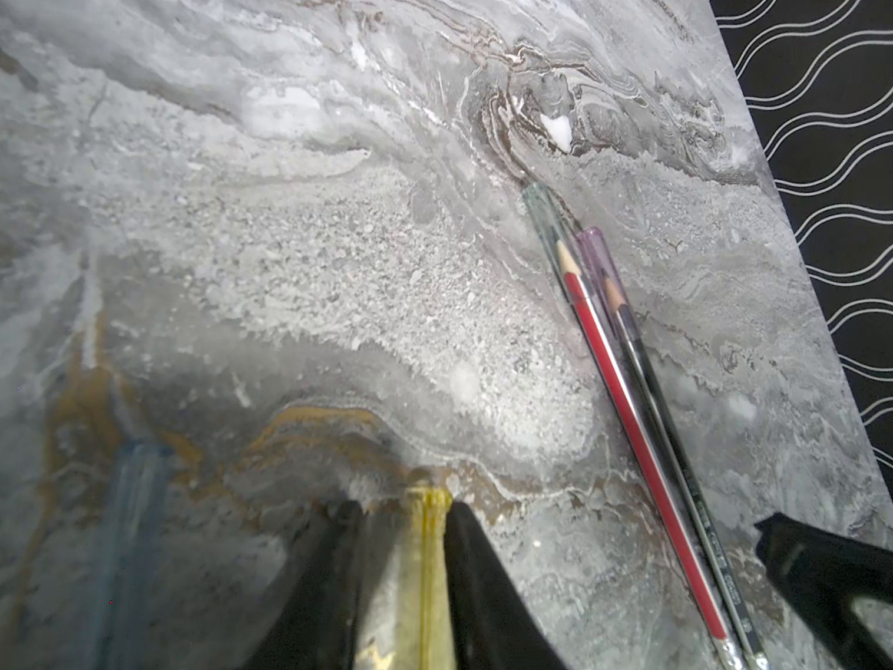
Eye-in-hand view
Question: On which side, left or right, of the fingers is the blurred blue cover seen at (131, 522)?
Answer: left

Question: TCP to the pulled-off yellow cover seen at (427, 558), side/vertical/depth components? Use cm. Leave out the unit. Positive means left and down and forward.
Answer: [-0.5, 1.0, 0.0]

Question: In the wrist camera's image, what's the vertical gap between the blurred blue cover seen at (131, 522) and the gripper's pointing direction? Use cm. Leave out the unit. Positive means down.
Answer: -2.2

